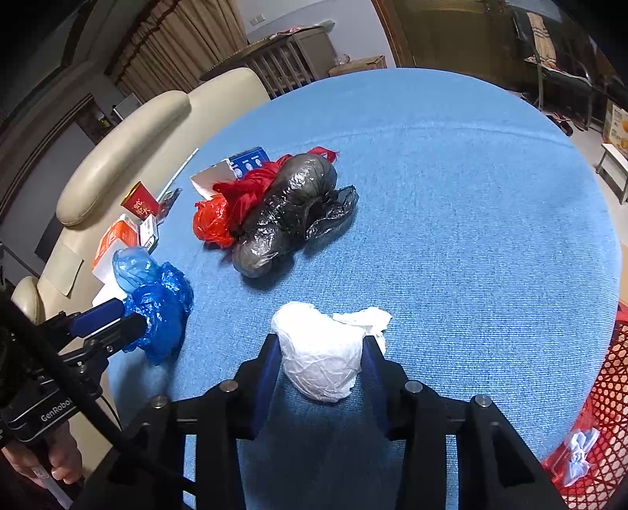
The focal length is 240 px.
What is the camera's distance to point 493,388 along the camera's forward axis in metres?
0.094

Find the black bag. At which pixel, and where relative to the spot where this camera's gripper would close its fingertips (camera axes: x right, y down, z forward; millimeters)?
(287, 212), offset (-23, -84, 43)

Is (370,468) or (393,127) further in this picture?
(393,127)

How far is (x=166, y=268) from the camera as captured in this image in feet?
0.699

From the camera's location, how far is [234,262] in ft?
0.595

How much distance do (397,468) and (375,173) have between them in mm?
238

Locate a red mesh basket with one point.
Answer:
[601,412]

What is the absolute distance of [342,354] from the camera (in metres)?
0.114

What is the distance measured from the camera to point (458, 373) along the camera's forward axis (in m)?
0.108

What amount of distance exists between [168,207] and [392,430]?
50.5 cm

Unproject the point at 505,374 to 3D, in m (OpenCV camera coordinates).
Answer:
(0.105, 0.054, 0.095)

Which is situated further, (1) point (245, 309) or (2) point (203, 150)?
(2) point (203, 150)

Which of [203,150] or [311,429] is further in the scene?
[203,150]

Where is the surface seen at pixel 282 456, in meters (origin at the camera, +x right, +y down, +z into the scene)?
(-0.022, 0.112, 0.118)

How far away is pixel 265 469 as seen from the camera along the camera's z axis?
116 millimetres

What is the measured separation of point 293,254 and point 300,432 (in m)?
0.136

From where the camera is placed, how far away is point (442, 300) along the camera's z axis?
13.3 centimetres

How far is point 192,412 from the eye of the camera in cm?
6.7

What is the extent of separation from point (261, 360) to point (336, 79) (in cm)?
69.8

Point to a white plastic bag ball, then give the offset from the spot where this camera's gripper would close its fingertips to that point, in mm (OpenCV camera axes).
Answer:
[318, 353], offset (0, 1, -15)
